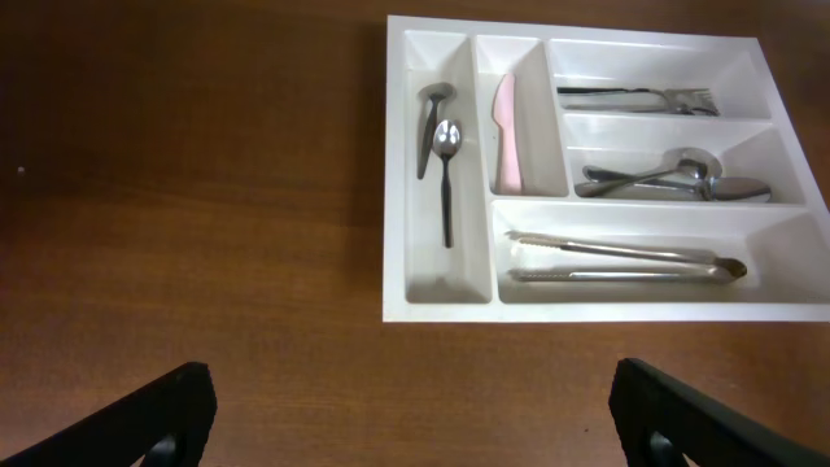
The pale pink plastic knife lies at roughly 17.3 inches from the camera.
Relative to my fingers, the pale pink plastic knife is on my right.
